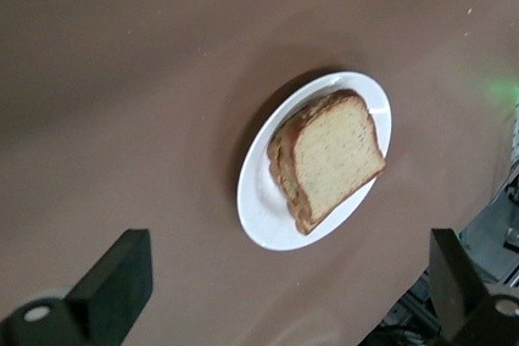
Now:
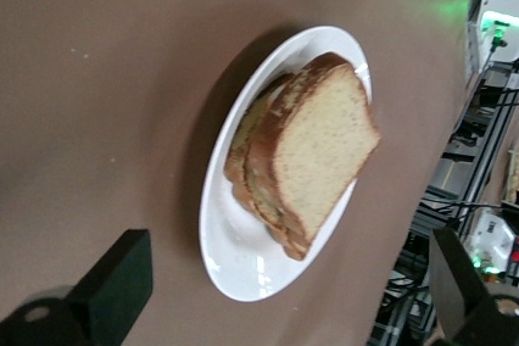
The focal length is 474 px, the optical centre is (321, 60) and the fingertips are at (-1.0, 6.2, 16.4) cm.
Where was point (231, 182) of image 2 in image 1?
[269, 160]
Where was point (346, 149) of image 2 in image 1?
[353, 161]
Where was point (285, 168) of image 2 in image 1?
[302, 155]
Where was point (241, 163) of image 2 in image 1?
[278, 147]
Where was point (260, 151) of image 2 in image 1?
[287, 138]
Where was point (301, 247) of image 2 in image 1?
[307, 224]
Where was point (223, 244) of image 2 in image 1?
[253, 197]
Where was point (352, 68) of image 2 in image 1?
[364, 103]
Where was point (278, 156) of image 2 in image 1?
[298, 144]
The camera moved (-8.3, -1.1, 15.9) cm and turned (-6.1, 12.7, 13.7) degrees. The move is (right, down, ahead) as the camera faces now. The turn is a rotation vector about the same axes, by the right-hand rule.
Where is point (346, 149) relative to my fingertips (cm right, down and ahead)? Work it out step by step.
Match in image 1: (353, 161)
Lens distortion: small
Corrected for the turn = (353, 161) rotated by (6.1, -12.7, -13.7) degrees = (265, 112)
Parallax in x = 265 - 346 = -81 px
Pixels from centre = 265 - 321 = -56 px
Depth = (focal length × move right - pixels from centre × move ahead) / parallax = (474 × (-8.3) - (-56) × 15.9) / (-81) = (-3934.2 - (-890.4)) / (-81) = -3043.8 / (-81) = 37.6 cm
Right of the camera = (x - centre x) × depth / focal length = (346 - 321) × 37.6 / 474 = 2.0 cm
Down from the camera = (y - centre y) × depth / focal length = (149 - 60) × 37.6 / 474 = 7.1 cm
From the fingertips = (right, down, depth) - fingertips = (2.0, 7.1, 37.6) - (-1.0, 6.2, 16.4) = (3.0, 0.9, 21.2) cm
Between the fingers? no
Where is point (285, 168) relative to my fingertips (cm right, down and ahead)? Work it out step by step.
Match in image 1: (302, 155)
Lens distortion: small
Corrected for the turn = (302, 155) rotated by (6.1, -12.7, -13.7) degrees = (214, 120)
Parallax in x = 214 - 285 = -71 px
Pixels from centre = 214 - 321 = -107 px
Depth = (focal length × move right - pixels from centre × move ahead) / parallax = (474 × (-8.3) - (-107) × 15.9) / (-71) = (-3934.2 - (-1701.3)) / (-71) = -2232.9 / (-71) = 31.4 cm
Right of the camera = (x - centre x) × depth / focal length = (285 - 321) × 31.4 / 474 = -2.4 cm
Down from the camera = (y - centre y) × depth / focal length = (168 - 60) × 31.4 / 474 = 7.2 cm
From the fingertips = (right, down, depth) - fingertips = (-2.4, 7.2, 31.4) - (-1.0, 6.2, 16.4) = (-1.4, 1.0, 15.0) cm
Between the fingers? no
